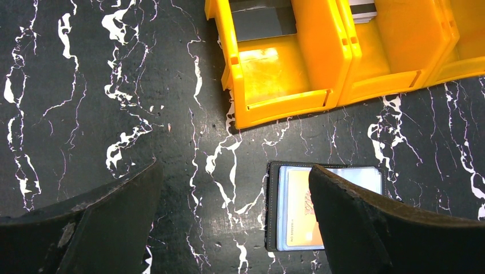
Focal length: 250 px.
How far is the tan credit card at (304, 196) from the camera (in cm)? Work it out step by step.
Actual size ≈ 8.6 cm
Endpoints: (304, 170), (304, 245)
Size in pixels = 245 − 170 = 75 px
Depth = focal length × actual size / size in pixels = 250 × 8.6 / 75 = 28.7 cm
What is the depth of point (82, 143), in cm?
26.5
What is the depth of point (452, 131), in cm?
34.5
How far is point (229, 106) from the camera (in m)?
0.296
